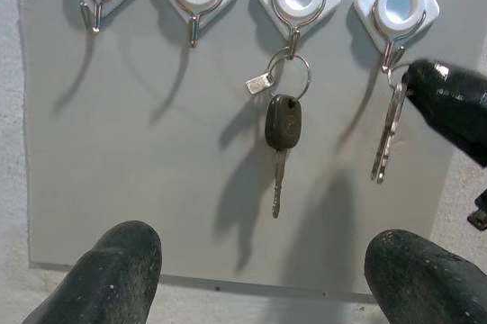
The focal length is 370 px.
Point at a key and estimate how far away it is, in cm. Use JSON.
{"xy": [283, 131], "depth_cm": 22.3}
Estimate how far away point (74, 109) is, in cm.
24.1
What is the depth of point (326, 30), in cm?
22.8
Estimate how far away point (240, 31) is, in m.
0.228
